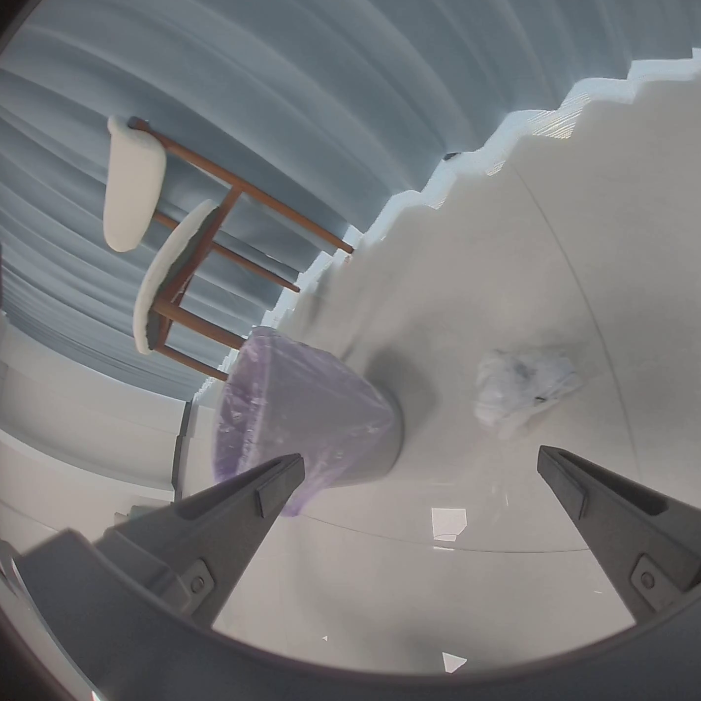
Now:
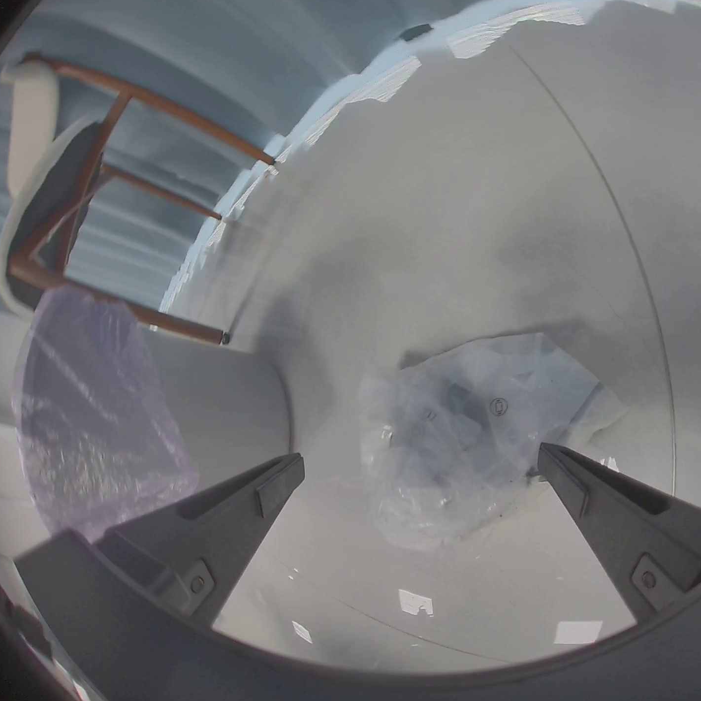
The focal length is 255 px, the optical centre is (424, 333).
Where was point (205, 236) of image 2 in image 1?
[283, 304]
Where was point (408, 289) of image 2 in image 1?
[476, 335]
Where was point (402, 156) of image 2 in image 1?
[460, 259]
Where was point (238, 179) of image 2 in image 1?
[316, 261]
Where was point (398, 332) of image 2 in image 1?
[473, 357]
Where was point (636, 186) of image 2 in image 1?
[585, 269]
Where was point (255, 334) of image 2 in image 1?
[365, 372]
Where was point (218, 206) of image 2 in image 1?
[298, 281]
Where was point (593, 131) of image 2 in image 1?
[564, 239]
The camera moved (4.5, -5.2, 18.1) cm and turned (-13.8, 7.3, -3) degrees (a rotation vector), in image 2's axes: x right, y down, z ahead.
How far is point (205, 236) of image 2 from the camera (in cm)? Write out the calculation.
Same point in image 1: (283, 304)
Lens distortion: too large to triangulate
Depth by eye ≈ 67.8 cm
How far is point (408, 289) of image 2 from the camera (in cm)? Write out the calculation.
Same point in image 1: (476, 335)
Lens distortion: small
Without the rotation = (476, 335) rotated by (13.8, -7.3, 3) degrees = (445, 275)
Shift in x = 445 − 408 = 37 px
Pixels from centre = 445 − 424 = 21 px
Depth = (focal length × move right − pixels from centre × move ahead) ÷ shift = (255 × 4.5 − 21 × 18.1) ÷ 37 = (1147.5 − 380.1) ÷ 37 = 767.4 ÷ 37 = 20.7 cm
